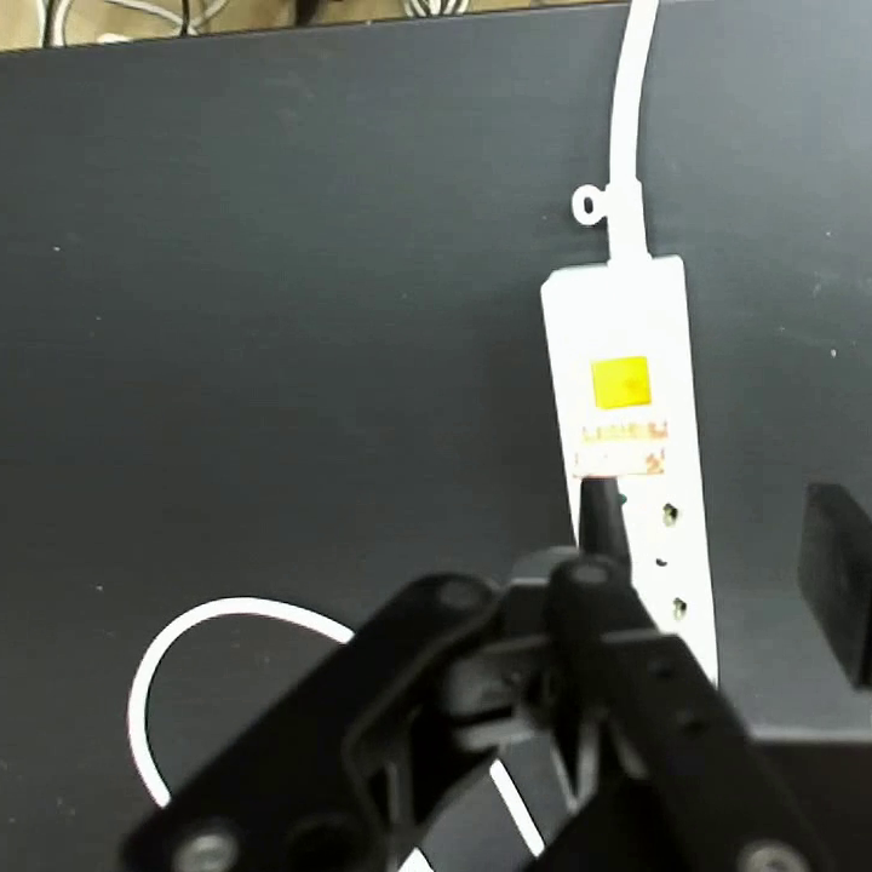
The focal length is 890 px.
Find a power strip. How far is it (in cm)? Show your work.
Location: (617, 310)
Endpoints: (567, 479), (700, 468)
Span in pixels = √((700 - 567)² + (479 - 468)²) = 133 px
Real span ≈ 5.0 cm
Distance from the camera = focal length × real span / span in pixels = 890 × 5.0 / 133 = 33.5 cm
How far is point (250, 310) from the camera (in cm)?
38.2
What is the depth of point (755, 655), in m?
0.40
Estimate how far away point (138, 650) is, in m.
0.45
